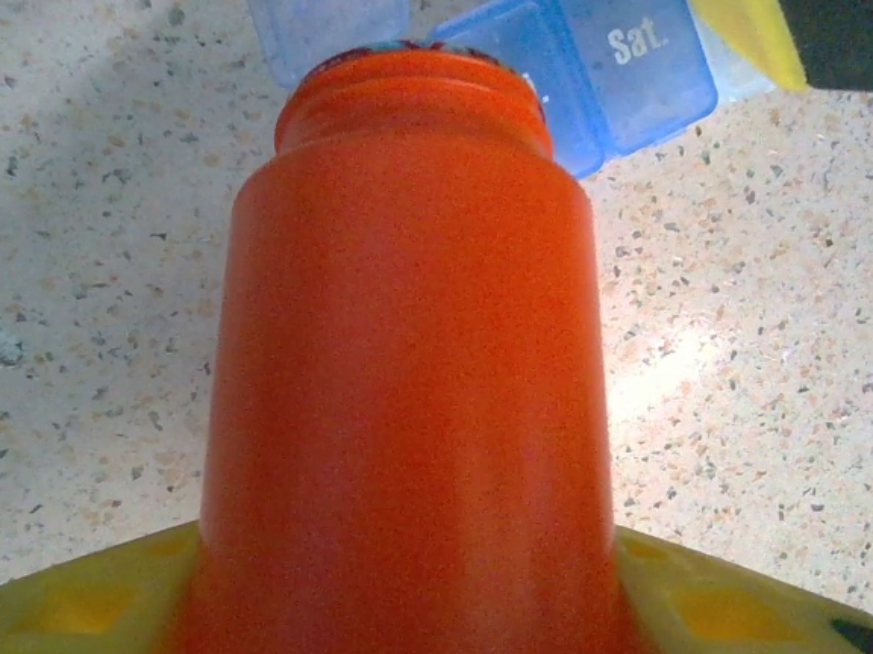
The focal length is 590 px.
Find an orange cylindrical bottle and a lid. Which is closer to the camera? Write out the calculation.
Orange cylindrical bottle: pixel (406, 520), depth ≈ 5.6 cm
Lid: pixel (510, 28), depth ≈ 12.0 cm
Comparison: 5.6 < 12.0
Answer: orange cylindrical bottle
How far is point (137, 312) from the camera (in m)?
0.135
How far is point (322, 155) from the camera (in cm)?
6.6
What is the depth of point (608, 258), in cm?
14.9
